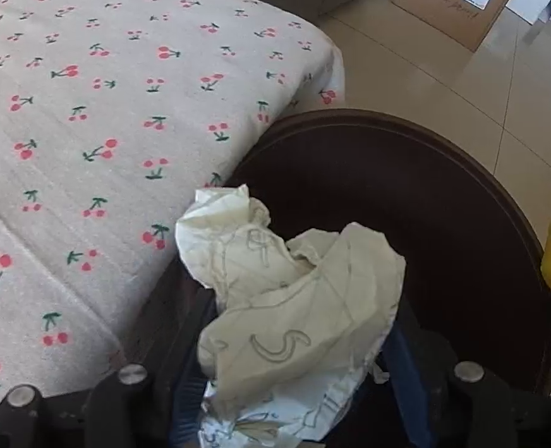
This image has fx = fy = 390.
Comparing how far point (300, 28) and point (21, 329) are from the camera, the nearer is point (21, 329).
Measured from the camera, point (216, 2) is 271 millimetres away.
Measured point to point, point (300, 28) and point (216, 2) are 71 millimetres apart.
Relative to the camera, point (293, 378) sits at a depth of 90 millimetres.
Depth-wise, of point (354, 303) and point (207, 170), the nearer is point (354, 303).
